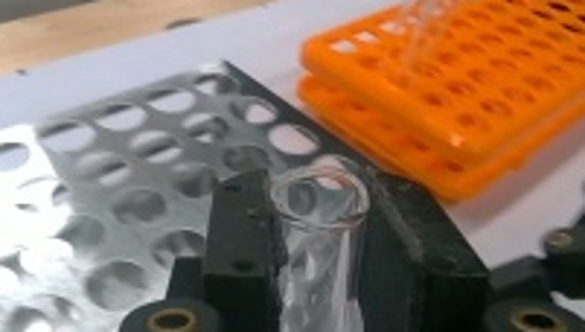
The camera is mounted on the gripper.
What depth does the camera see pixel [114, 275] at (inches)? 7.1
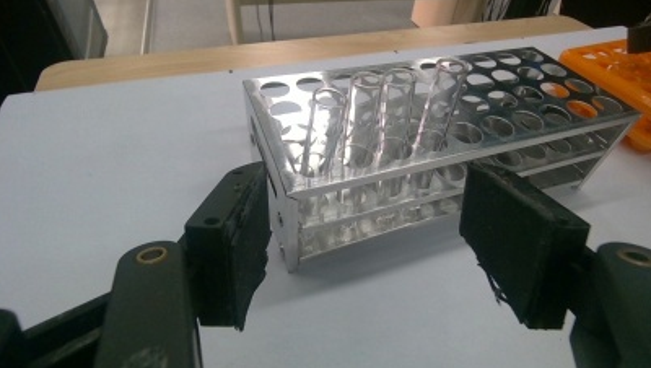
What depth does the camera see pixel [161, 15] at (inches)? 84.6
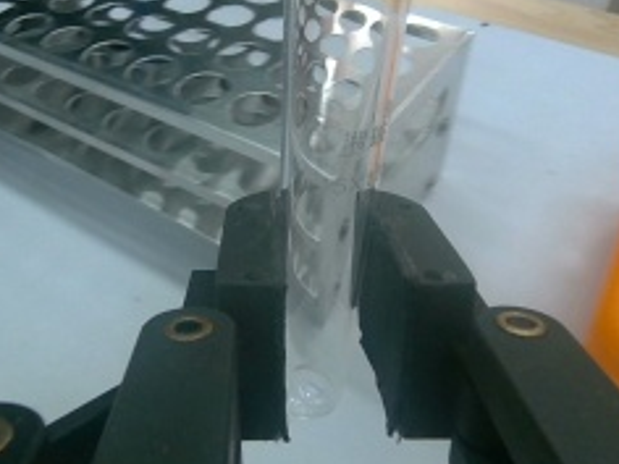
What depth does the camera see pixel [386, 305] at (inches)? 3.4
